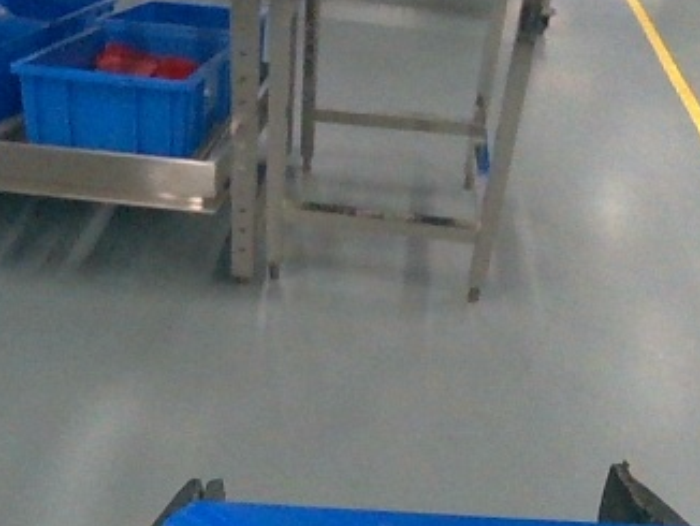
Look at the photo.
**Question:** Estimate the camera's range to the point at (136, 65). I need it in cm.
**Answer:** About 198.4 cm from the camera.

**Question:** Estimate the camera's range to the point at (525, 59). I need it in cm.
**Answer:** About 168.1 cm from the camera.

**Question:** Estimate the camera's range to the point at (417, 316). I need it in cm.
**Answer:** About 194.6 cm from the camera.

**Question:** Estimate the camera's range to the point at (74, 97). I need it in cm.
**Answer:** About 166.9 cm from the camera.

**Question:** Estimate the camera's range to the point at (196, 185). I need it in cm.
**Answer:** About 170.8 cm from the camera.

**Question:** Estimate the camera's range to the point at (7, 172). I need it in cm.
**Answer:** About 172.2 cm from the camera.

